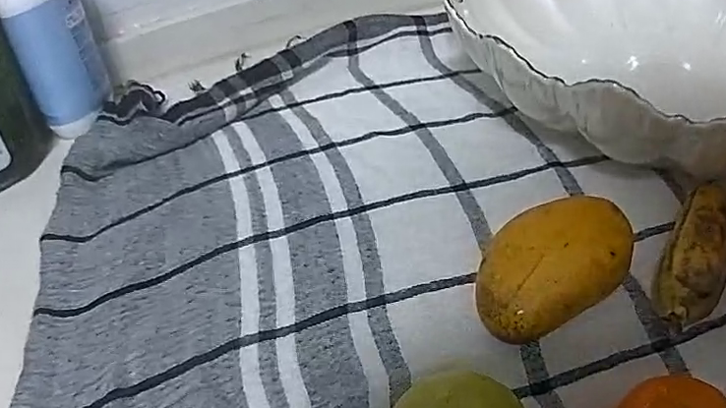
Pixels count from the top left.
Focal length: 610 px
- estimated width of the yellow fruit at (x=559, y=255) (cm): 4.6
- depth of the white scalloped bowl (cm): 36.7
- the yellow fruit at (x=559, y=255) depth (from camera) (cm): 22.5
